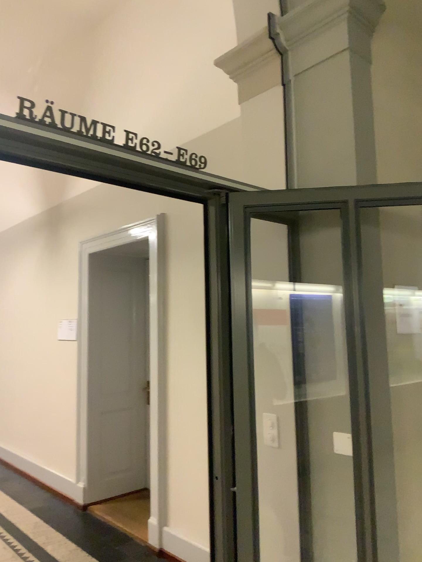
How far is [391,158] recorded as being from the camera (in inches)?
81.8

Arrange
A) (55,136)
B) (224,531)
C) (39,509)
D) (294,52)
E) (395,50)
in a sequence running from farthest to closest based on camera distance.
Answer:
1. (39,509)
2. (395,50)
3. (294,52)
4. (224,531)
5. (55,136)

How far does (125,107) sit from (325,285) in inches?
119

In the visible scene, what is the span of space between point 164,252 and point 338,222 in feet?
6.17

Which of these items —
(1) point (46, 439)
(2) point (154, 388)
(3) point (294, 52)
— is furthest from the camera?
(1) point (46, 439)

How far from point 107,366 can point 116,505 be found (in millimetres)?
1250

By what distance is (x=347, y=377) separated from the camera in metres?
1.67

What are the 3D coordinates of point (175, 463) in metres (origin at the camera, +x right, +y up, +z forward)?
(-0.24, -1.33, 3.30)

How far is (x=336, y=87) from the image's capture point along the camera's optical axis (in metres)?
1.97

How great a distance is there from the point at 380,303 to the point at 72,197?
12.4 feet

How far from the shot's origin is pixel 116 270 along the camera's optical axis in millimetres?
4668

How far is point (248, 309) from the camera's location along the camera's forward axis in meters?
1.57

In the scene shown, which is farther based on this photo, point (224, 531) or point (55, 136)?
point (224, 531)

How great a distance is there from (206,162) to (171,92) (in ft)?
2.76

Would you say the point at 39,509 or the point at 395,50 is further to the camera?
the point at 39,509

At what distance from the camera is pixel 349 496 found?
1.61 meters

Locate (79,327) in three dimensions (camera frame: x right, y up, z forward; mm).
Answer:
(-1250, -499, 4457)

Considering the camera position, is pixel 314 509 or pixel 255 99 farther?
pixel 255 99

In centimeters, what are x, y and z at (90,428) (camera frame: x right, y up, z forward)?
(-112, -143, 435)

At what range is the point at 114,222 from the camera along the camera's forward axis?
13.8ft

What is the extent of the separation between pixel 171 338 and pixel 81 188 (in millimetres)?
2143

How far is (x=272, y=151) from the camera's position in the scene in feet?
7.15

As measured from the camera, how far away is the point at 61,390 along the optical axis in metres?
4.63
